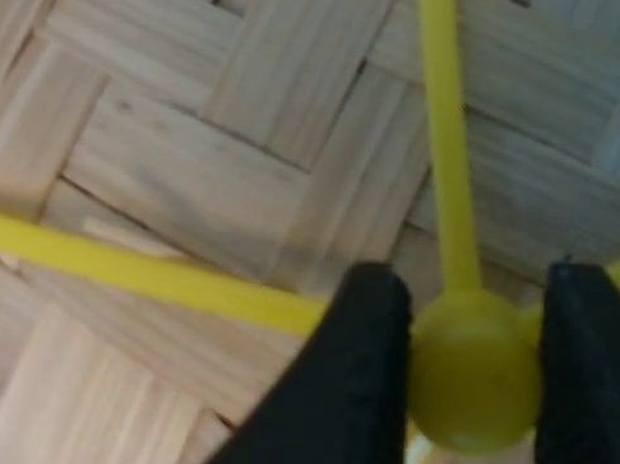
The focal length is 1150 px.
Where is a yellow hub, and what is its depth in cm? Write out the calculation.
Pixel: (472, 374)
Endpoints: (475, 291), (475, 453)
Span in the image = 453 - 291 = 162 px
True span: about 1.5 cm
Distance = focal length * true span / span in the image = 1150 * 1.5 / 162 = 10.6 cm
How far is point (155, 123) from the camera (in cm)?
13.7
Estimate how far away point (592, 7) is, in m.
0.135
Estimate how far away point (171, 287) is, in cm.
13.3
